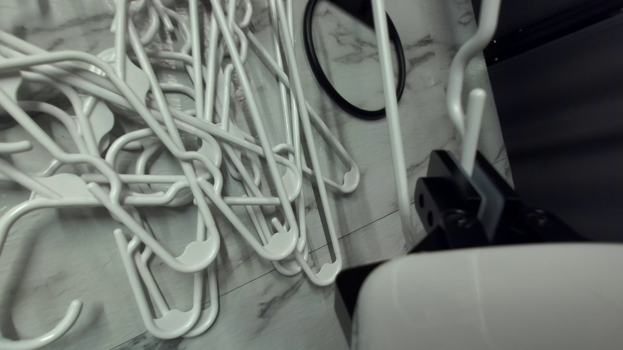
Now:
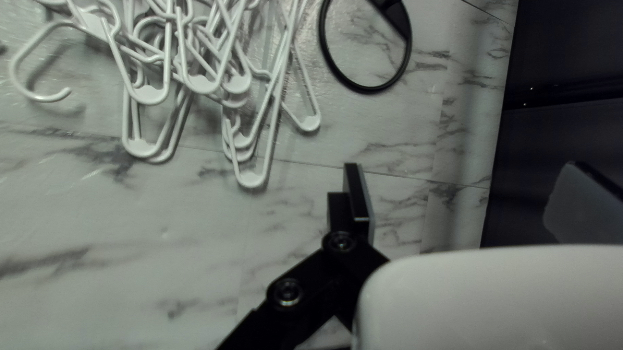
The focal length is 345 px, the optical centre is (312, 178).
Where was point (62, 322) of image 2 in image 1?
out of view
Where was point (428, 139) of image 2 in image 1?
[448, 136]
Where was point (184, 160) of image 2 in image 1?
[236, 308]
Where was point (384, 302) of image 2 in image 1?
on the gripper
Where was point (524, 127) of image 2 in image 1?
[507, 81]
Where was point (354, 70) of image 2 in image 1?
[361, 96]
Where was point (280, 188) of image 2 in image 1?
hidden
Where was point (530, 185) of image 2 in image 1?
[537, 136]
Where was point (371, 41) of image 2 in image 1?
[363, 56]
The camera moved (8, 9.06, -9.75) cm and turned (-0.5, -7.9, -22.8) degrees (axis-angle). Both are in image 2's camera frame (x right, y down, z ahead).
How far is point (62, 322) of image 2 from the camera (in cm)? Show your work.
Match in image 1: out of view, so can't triangulate
Depth by eye: about 32.3 cm
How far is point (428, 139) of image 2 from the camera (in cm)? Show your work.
Match in image 1: (448, 136)
Lens distortion: small
Corrected for the turn = (448, 136) rotated by (0.5, 7.9, 22.8) degrees = (512, 200)
Parallax in x = 512 - 428 = 84 px
Pixels from centre = 512 - 312 = 200 px
Depth = (focal length * move right - pixels from centre * move ahead) / parallax = (345 * 8 - 200 * (-9.75)) / 84 = (2760 - (-1950)) / 84 = 4710 / 84 = 56.1 cm
